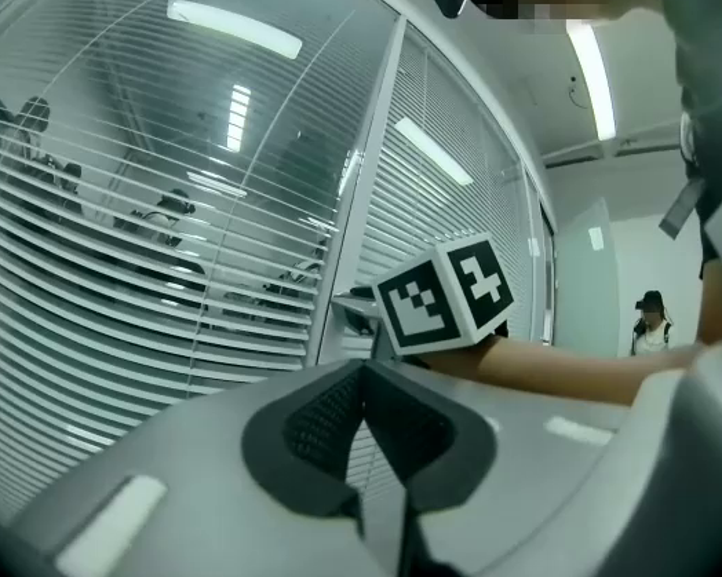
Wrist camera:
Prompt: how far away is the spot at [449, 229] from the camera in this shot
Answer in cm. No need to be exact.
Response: about 49 centimeters

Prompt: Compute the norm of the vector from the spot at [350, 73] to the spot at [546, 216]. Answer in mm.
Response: about 1942 millimeters

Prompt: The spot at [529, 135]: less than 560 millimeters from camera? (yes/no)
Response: no

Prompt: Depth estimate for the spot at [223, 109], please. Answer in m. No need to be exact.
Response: about 0.21 meters

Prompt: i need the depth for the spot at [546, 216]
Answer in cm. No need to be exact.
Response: about 136 centimeters

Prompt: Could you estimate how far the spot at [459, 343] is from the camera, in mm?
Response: about 115 millimeters

